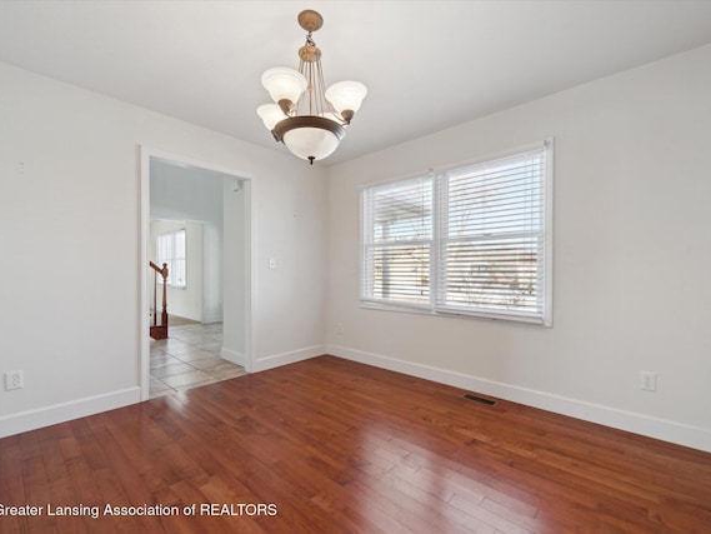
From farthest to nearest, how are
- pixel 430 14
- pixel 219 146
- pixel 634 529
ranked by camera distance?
pixel 219 146, pixel 430 14, pixel 634 529

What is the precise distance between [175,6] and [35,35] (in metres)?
1.04

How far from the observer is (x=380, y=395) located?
3090 mm

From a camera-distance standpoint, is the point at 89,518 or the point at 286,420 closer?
the point at 89,518

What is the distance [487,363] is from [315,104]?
2.83 meters

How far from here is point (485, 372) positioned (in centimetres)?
312

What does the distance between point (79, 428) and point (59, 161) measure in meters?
2.04

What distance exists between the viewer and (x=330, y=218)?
182 inches

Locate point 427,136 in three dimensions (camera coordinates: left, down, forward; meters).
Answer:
(-0.79, -1.42, 3.58)

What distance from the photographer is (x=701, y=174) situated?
217 centimetres

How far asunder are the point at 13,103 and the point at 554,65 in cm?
391

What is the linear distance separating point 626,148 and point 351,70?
6.92ft

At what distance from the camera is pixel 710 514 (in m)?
1.60

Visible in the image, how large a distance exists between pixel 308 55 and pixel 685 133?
2554 mm

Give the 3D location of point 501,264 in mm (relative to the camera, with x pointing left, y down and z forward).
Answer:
(-1344, -23, 3018)

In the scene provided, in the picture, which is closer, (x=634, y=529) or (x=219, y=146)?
(x=634, y=529)

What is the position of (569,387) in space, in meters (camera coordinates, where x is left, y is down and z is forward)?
(-1.73, 0.97, 2.67)

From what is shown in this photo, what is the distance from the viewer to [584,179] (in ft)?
8.56

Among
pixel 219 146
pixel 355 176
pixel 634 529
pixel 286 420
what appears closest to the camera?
pixel 634 529

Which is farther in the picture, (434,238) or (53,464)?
(434,238)

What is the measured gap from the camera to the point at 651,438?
2.30m

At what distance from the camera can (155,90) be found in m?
2.67

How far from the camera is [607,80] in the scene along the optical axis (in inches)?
98.5
